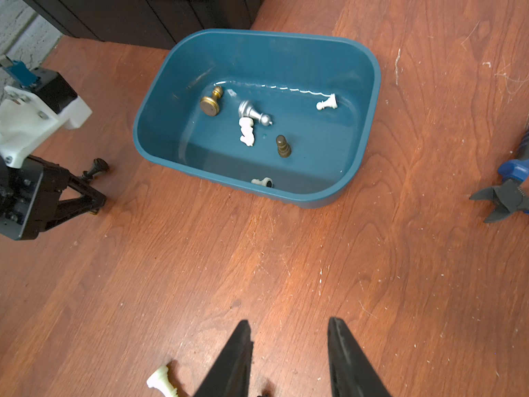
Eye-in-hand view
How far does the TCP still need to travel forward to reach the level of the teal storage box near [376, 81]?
about 16.7 cm

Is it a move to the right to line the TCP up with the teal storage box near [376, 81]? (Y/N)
Y

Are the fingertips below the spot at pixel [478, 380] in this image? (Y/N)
N

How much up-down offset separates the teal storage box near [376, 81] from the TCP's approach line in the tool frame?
8.6 cm up

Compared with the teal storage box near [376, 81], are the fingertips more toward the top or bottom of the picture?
bottom

